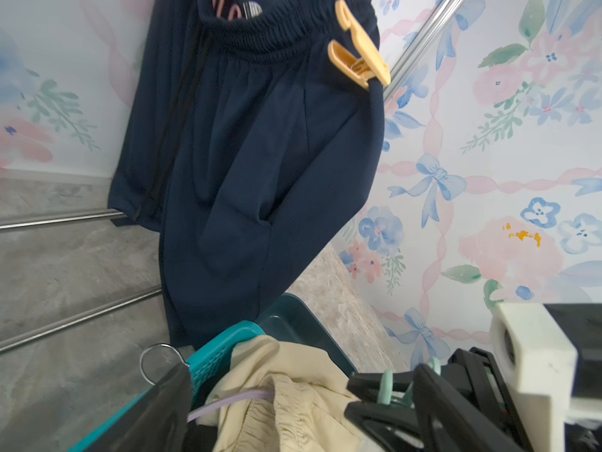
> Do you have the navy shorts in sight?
yes
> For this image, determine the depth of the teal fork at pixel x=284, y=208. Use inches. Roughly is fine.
The camera can't see the teal fork from here.
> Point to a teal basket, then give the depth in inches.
x=216, y=356, 14 in
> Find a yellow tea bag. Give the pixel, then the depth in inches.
There isn't a yellow tea bag in this view.
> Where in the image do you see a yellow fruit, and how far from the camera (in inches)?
I don't see any yellow fruit in this image.
